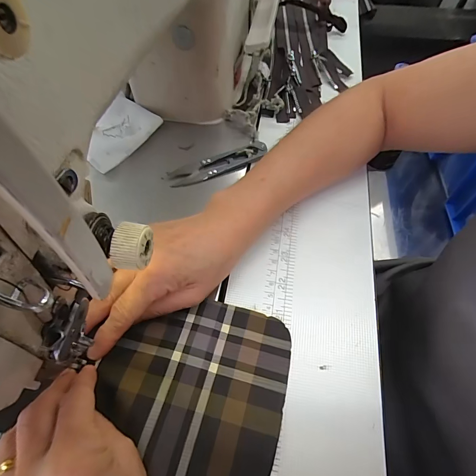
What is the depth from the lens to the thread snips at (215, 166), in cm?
31.8
